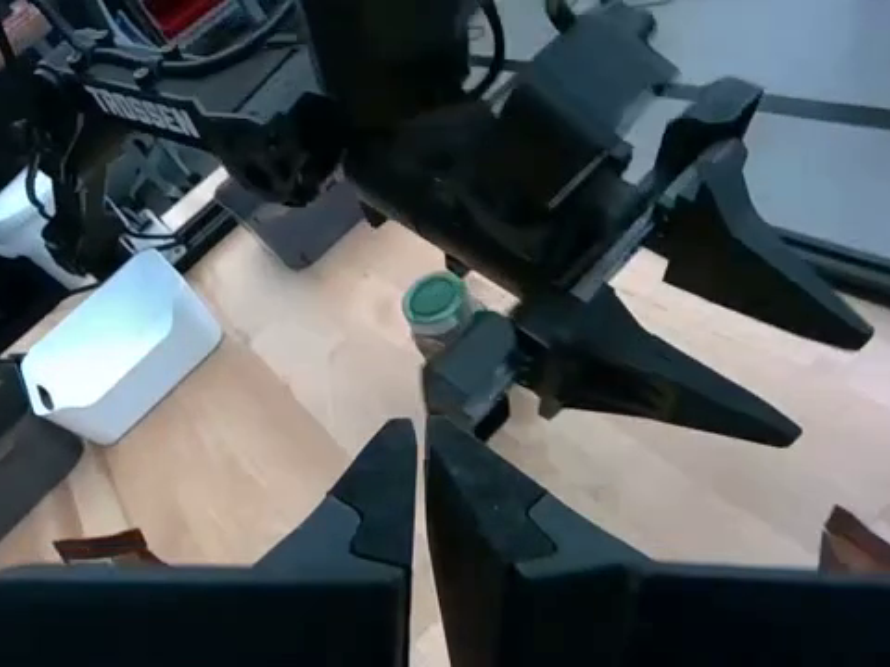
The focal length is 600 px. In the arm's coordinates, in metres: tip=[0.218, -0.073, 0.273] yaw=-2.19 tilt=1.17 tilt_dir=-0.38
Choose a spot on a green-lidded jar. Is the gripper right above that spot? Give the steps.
Green-lidded jar: pixel (440, 306)
Going straight down, the gripper lands: below the picture
Gap right in the picture ≈ -0.049 m
Gap up in the picture ≈ 0.210 m
Picture right, in the arm's axes = (cos(yaw), sin(yaw)) = (cos(-2.19), sin(-2.19)) = (-0.580, -0.814)
Picture up, in the arm's axes = (-sin(yaw), cos(yaw)) = (0.814, -0.580)
Move = gap right × picture right + gap up × picture up = -0.049 × (-0.580, -0.814) + 0.210 × (0.814, -0.580) = (0.199, -0.082) m
New position = tip + move = (0.218, -0.073) + (0.199, -0.082) = (0.417, -0.155) m
Distance to move = √(0.199² + (-0.082)²) = 0.215 m
Lined up (within 0.02 m)? 0.215 ≥ 0.02, so no
